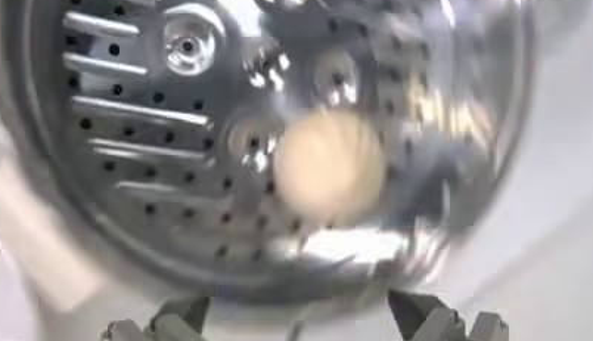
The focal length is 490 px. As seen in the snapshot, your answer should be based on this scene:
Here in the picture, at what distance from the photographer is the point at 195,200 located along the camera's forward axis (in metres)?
0.312

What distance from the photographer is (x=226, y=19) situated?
0.310m

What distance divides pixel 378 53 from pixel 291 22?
0.065 meters

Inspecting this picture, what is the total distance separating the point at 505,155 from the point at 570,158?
1.227 feet

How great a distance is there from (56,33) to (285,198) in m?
0.165

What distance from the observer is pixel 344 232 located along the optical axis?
319 mm

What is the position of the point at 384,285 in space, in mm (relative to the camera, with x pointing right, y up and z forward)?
(50, -66, 278)

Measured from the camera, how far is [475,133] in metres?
0.319

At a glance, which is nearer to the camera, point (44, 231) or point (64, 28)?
point (44, 231)

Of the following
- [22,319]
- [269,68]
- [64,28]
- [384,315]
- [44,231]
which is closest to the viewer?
[44,231]

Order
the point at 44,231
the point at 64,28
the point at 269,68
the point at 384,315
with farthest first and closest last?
the point at 384,315
the point at 269,68
the point at 64,28
the point at 44,231

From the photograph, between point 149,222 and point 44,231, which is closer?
point 44,231

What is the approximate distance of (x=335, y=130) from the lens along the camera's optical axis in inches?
11.76

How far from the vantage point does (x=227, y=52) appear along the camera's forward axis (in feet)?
1.021

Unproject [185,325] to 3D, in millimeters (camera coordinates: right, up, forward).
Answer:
(-40, -56, 171)

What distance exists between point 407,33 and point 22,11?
242 mm

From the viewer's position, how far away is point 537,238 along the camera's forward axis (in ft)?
1.953

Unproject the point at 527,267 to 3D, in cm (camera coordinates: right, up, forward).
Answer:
(28.3, -12.0, 59.3)

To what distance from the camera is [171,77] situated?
0.990ft

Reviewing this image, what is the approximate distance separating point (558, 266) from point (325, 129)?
463mm

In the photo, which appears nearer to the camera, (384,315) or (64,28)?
(64,28)

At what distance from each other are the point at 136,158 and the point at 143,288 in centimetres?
9.2

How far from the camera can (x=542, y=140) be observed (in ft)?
1.931
